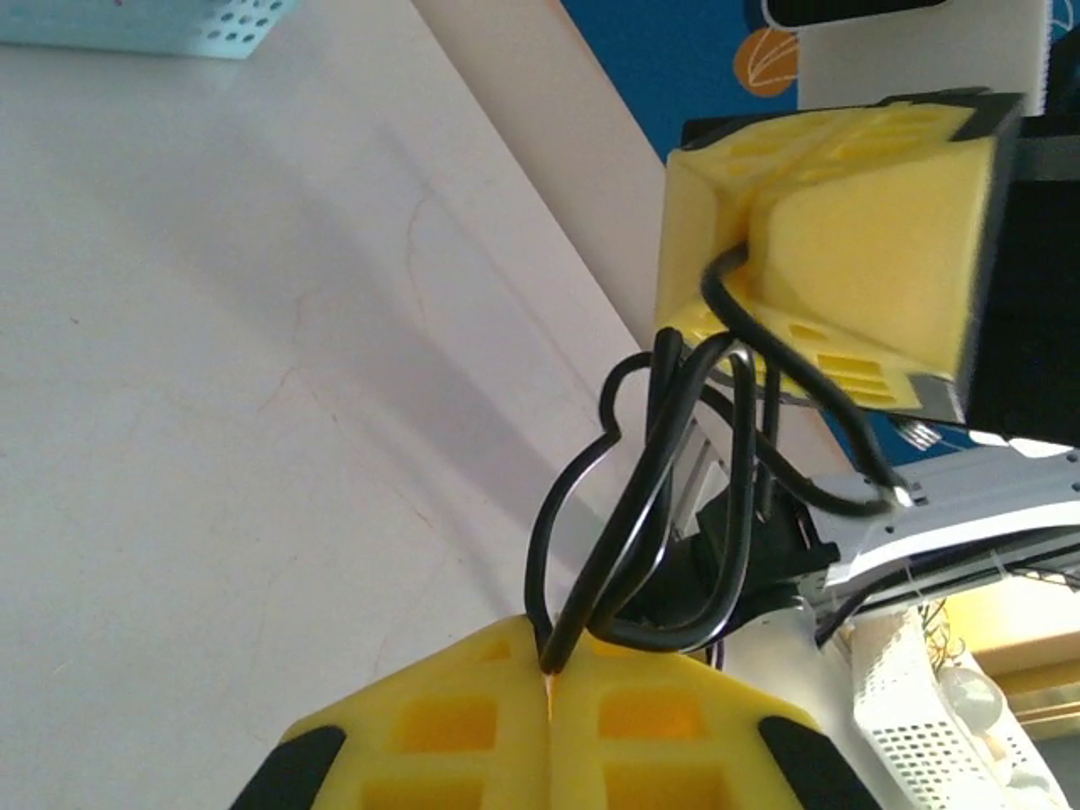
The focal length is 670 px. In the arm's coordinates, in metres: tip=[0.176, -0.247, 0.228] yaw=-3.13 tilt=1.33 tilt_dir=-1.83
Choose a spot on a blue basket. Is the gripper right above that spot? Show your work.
Blue basket: pixel (226, 29)
Where the gripper would land: (552, 651)
Offset right in the image ~ -0.105 m
Offset up in the image ~ 0.403 m
Image right, in the arm's axes = (cos(yaw), sin(yaw)) = (cos(-3.13), sin(-3.13)) = (-1.000, -0.012)
Image up, in the arm's axes = (-sin(yaw), cos(yaw)) = (0.012, -1.000)
Move = offset right * image right + offset up * image up = -0.105 * (-1.000, -0.012) + 0.403 * (0.012, -1.000) = (0.110, -0.402) m
Goal = tip + move = (0.176, -0.247) + (0.110, -0.402) = (0.286, -0.649) m
Length of the move = sqrt(0.110**2 + (-0.402)**2) = 0.417 m
Lined up (within 0.02 m)? 0.417 >= 0.02, so no
